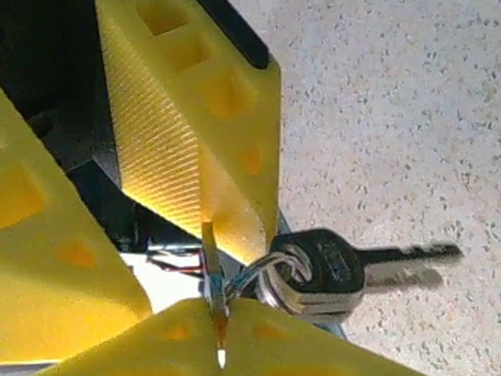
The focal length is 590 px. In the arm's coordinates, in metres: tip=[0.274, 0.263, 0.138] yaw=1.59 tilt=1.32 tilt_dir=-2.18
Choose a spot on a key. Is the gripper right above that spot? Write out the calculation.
Key: at (338, 275)
Where the gripper would land: (223, 331)
Offset right in the image ≈ 0.000 m
Offset up in the image ≈ 0.008 m
Image right, in the arm's axes = (cos(yaw), sin(yaw)) = (cos(1.59), sin(1.59)) = (-0.019, 1.000)
Image up, in the arm's axes = (-sin(yaw), cos(yaw)) = (-1.000, -0.019)
Move = offset right * image right + offset up * image up = 0.000 * (-0.019, 1.000) + 0.008 * (-1.000, -0.019) = (-0.008, 0.000) m
Target = tip + move = (0.274, 0.263) + (-0.008, 0.000) = (0.266, 0.263) m
Distance to move = sqrt((-0.008)^2 + 0.000^2) = 0.008 m
Lined up (within 0.02 m)? 0.008 < 0.02, so yes
